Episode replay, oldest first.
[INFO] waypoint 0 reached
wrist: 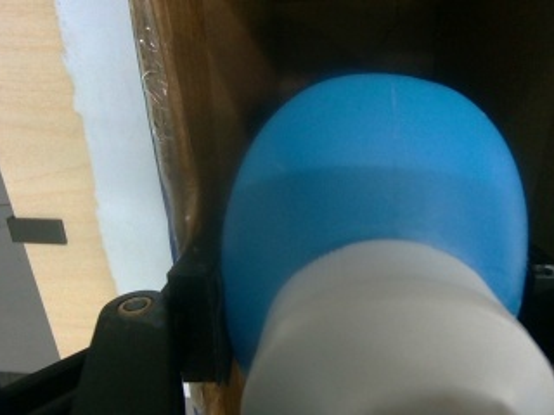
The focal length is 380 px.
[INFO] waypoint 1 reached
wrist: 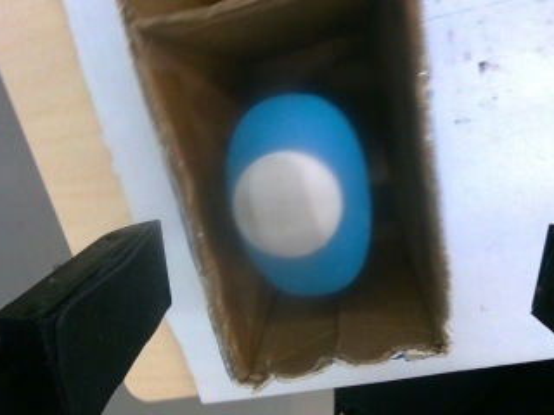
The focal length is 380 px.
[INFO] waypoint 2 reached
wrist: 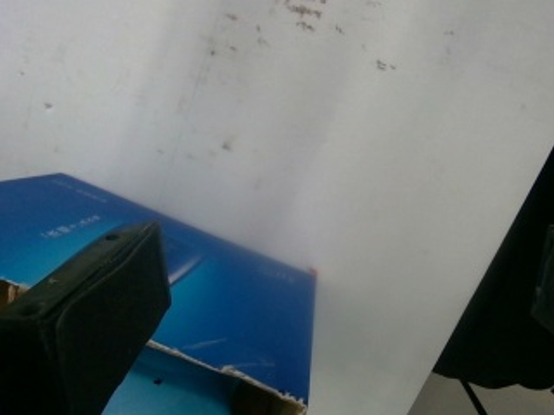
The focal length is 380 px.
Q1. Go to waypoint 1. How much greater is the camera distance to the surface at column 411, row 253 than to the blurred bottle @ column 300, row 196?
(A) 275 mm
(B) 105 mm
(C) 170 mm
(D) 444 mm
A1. (B) 105 mm

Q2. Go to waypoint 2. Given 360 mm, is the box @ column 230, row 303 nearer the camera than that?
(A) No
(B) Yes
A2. (B) Yes

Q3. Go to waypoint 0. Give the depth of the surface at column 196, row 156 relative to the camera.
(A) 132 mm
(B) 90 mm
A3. (B) 90 mm

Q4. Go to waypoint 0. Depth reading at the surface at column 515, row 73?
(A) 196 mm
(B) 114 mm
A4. (B) 114 mm

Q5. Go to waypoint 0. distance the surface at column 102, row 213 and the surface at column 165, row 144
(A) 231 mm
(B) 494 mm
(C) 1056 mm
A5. (A) 231 mm

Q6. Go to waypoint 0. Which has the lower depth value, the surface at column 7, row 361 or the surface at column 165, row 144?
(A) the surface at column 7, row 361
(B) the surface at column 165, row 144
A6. (B) the surface at column 165, row 144

